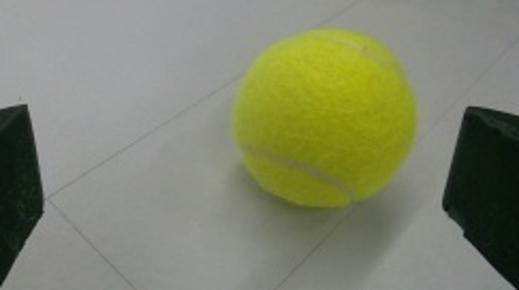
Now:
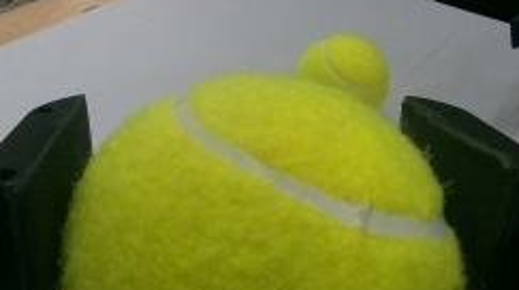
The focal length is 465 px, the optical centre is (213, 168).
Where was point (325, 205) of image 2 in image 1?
moved
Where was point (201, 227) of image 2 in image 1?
moved
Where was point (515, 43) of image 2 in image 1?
out of view
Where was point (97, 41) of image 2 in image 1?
out of view
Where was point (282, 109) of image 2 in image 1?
moved
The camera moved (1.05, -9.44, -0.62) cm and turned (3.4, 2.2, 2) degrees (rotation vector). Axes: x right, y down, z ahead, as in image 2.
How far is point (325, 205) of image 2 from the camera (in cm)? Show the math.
Match in image 1: it moved, so can't triangulate
Depth by eye: about 5.2 cm
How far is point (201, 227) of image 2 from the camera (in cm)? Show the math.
Match in image 1: it moved, so can't triangulate
Depth by eye: about 5.3 cm
